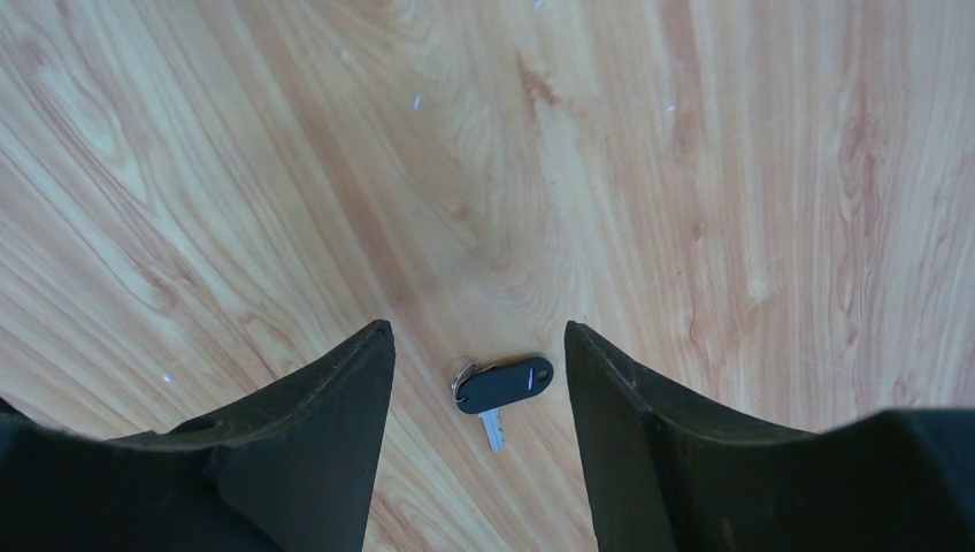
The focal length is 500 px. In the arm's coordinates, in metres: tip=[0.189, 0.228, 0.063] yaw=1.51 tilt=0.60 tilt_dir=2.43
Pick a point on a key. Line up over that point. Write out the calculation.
Key: at (492, 385)
Spot straight below the gripper: (419, 273)
Offset right in the image ≈ 0.029 m
Offset up in the image ≈ -0.058 m
Image right, in the arm's axes = (cos(yaw), sin(yaw)) = (cos(1.51), sin(1.51)) = (0.061, 0.998)
Image up, in the arm's axes = (-sin(yaw), cos(yaw)) = (-0.998, 0.061)
Move = offset right · image right + offset up · image up = 0.029 · (0.061, 0.998) + (-0.058) · (-0.998, 0.061) = (0.060, 0.025) m
New position = tip + move = (0.189, 0.228) + (0.060, 0.025) = (0.249, 0.253) m
Length of the move = √(0.060² + 0.025²) = 0.065 m
Already lined up (within 0.02 m)? 0.065 ≥ 0.02, so no
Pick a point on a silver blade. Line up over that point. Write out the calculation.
Silver blade: at (489, 416)
Spot straight below the gripper: (419, 273)
Offset right in the image ≈ 0.029 m
Offset up in the image ≈ -0.078 m
Image right, in the arm's axes = (cos(yaw), sin(yaw)) = (cos(1.51), sin(1.51)) = (0.061, 0.998)
Image up, in the arm's axes = (-sin(yaw), cos(yaw)) = (-0.998, 0.061)
Move = offset right · image right + offset up · image up = 0.029 · (0.061, 0.998) + (-0.078) · (-0.998, 0.061) = (0.080, 0.024) m
New position = tip + move = (0.189, 0.228) + (0.080, 0.024) = (0.269, 0.252) m
Length of the move = √(0.080² + 0.024²) = 0.084 m
Already lined up (within 0.02 m)? 0.084 ≥ 0.02, so no
